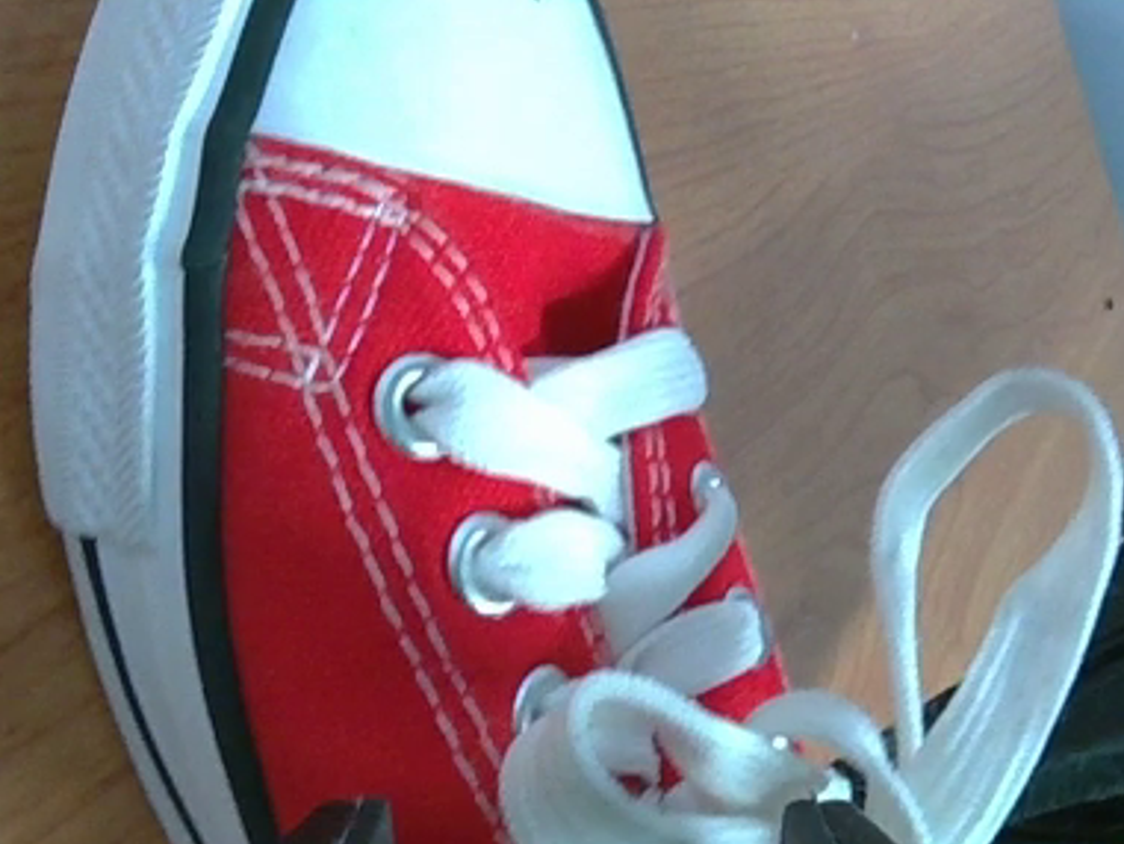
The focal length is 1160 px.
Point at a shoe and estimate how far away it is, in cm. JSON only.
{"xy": [387, 494], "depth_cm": 10.6}
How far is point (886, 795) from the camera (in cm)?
10.8
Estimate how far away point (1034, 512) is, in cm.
38.2
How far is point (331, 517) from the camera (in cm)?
10.5
